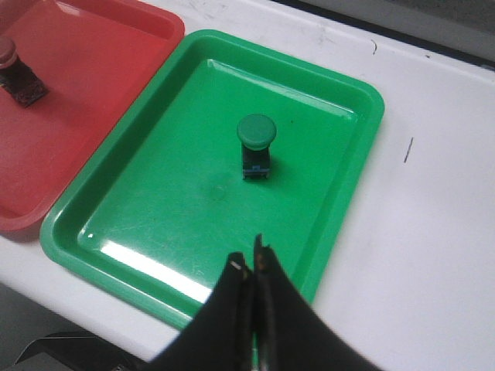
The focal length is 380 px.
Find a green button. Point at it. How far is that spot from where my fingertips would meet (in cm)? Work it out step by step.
Where the fingertips would meet: at (255, 280), depth ≈ 11.7 cm
Green button: at (257, 131), depth ≈ 36.1 cm
Ahead = object depth − fingertip depth = 36.1 − 11.7 = 24.4 cm
Right of the fingertips ≈ 0.8 cm
Down from the fingertips ≈ -7.5 cm
Total distance = √(ahead² + right² + down²) = √(24.4² + 0.8² + (-7.5)²) = 25.5 cm
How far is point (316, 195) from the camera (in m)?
0.414
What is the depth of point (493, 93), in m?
0.487
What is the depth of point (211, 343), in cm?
6.9
